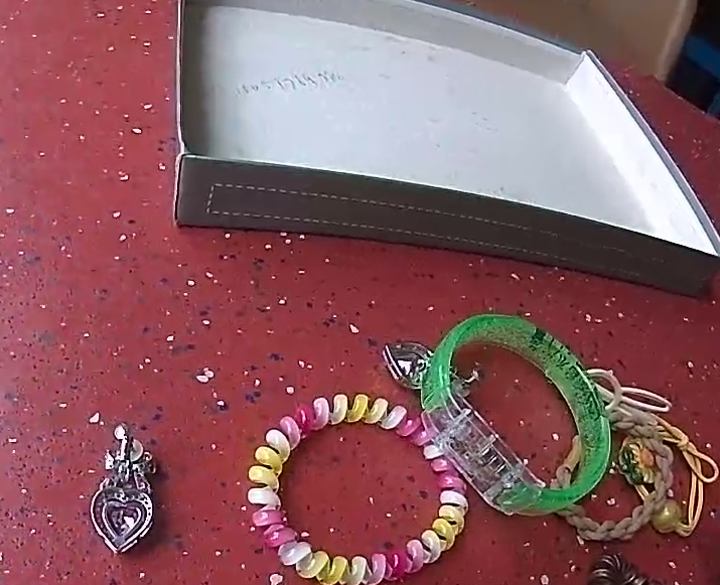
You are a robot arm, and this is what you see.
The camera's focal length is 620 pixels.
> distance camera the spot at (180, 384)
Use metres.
0.194 m
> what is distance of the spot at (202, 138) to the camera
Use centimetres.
27.0 cm
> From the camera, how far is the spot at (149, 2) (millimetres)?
356 mm
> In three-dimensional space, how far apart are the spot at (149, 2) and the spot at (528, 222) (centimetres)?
27.2 cm
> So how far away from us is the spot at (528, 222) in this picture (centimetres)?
26.0 cm
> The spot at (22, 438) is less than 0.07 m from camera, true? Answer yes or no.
No
